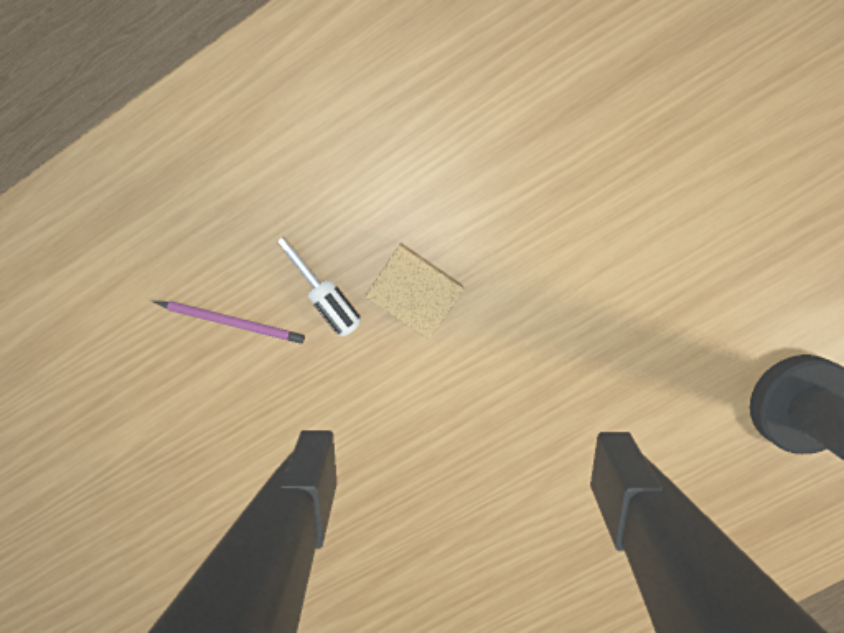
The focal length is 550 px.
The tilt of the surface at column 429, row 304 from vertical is 90°.
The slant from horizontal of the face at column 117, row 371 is 0°.
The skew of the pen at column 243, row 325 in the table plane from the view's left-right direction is 15°.
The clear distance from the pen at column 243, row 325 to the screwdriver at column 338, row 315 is 0.03 m.
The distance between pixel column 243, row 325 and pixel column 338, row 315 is 0.09 m.
